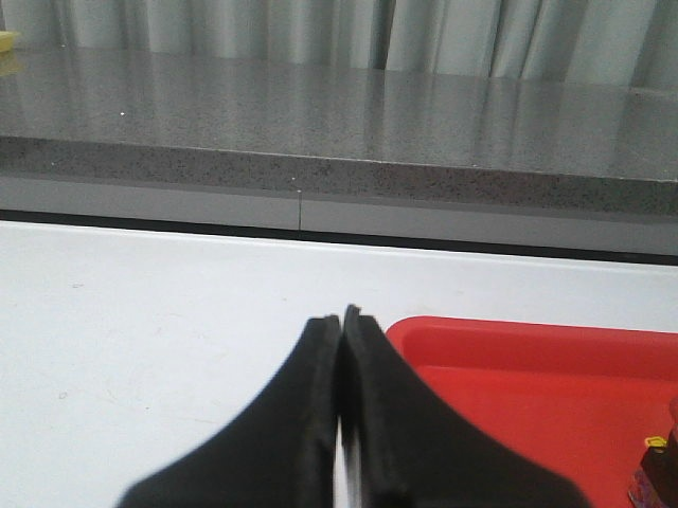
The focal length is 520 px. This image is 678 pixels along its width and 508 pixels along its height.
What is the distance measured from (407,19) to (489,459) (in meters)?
1.078

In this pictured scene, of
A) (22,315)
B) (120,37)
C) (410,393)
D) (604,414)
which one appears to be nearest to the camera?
(410,393)

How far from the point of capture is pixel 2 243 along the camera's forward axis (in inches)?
20.69

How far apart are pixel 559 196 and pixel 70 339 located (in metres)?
0.465

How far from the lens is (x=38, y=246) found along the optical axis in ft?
1.729

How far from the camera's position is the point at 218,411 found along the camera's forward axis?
34.5cm

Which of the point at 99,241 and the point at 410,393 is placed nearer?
the point at 410,393

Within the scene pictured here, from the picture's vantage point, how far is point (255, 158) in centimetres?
52.8

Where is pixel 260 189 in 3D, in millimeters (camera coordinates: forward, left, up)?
(550, 85, 43)

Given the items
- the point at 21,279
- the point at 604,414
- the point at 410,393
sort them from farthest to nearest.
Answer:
the point at 21,279, the point at 604,414, the point at 410,393

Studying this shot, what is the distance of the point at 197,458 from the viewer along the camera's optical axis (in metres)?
0.066

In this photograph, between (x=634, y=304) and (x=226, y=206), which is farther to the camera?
(x=226, y=206)

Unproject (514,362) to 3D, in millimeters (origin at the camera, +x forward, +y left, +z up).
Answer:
(393, -131, -99)

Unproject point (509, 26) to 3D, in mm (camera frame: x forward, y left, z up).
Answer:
(1039, -336, 404)

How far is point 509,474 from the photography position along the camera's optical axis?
0.204 feet

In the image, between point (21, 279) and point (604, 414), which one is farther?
point (21, 279)

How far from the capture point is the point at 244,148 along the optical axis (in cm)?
53.9

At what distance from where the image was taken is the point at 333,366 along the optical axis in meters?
0.100

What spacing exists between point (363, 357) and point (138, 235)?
50.9cm

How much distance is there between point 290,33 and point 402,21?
225 mm

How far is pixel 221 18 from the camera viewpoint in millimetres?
1037

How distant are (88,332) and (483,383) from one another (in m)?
0.305

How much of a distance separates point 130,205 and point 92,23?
67.4 cm
